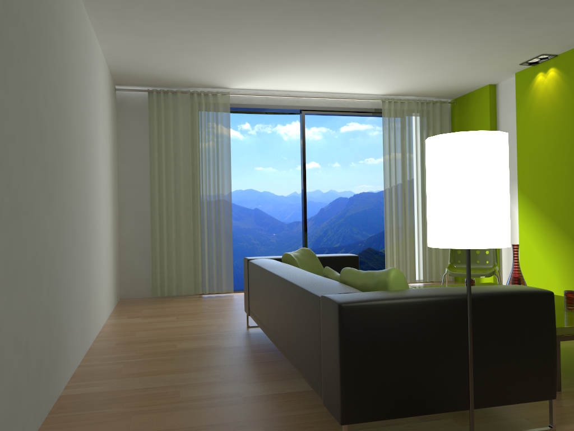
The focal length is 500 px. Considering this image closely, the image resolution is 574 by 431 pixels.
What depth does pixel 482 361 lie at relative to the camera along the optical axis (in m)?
2.08

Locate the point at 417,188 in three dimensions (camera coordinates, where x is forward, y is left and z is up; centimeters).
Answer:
(697, -183, 37)

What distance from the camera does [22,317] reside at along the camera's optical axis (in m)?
2.10

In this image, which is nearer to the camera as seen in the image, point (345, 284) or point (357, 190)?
point (345, 284)

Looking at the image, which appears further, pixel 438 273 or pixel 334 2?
pixel 438 273

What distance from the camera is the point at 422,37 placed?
4.68 metres

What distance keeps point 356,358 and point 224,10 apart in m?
3.09

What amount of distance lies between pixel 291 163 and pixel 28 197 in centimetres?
1097

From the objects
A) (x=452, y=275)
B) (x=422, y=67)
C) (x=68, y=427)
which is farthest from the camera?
(x=422, y=67)

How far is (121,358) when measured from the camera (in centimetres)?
349

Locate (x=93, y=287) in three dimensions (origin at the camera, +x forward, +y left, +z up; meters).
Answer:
(4.09, 1.59, -0.59)

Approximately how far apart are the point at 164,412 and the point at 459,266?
3602 mm

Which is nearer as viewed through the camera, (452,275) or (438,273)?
(452,275)

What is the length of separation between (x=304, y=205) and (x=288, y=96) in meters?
1.46

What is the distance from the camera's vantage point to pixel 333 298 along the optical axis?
2.06m

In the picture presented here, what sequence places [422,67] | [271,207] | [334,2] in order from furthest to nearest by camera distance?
[271,207], [422,67], [334,2]

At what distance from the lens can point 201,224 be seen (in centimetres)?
632

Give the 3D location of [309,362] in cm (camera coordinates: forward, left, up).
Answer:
(241, -11, -71)

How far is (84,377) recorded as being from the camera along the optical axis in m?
3.08

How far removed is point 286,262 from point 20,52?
95.6 inches

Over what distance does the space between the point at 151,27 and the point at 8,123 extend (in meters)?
2.66

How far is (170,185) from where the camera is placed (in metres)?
6.20

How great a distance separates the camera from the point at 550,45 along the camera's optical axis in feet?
16.3
